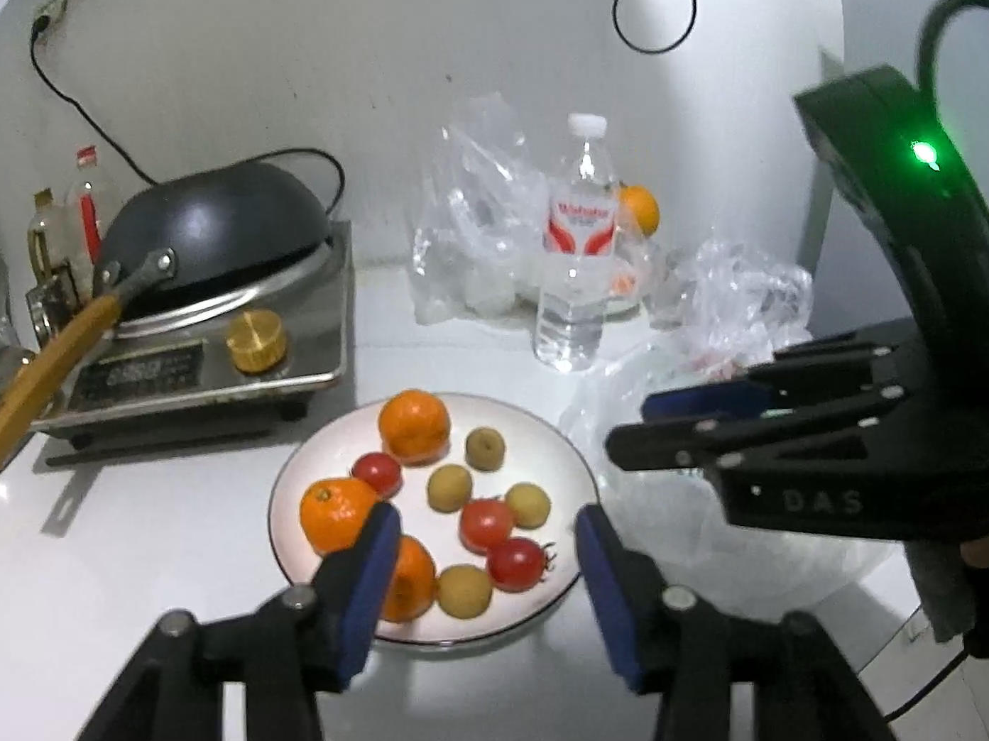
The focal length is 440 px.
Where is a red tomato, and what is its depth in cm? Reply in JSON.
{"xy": [485, 519], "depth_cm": 21.4}
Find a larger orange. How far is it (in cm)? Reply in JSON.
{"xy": [414, 423], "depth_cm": 25.4}
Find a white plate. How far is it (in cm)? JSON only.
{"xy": [540, 455], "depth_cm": 26.7}
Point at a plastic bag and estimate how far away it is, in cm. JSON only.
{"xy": [477, 243], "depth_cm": 40.2}
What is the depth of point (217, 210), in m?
0.324
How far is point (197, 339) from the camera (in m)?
0.266
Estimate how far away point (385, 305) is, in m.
0.513
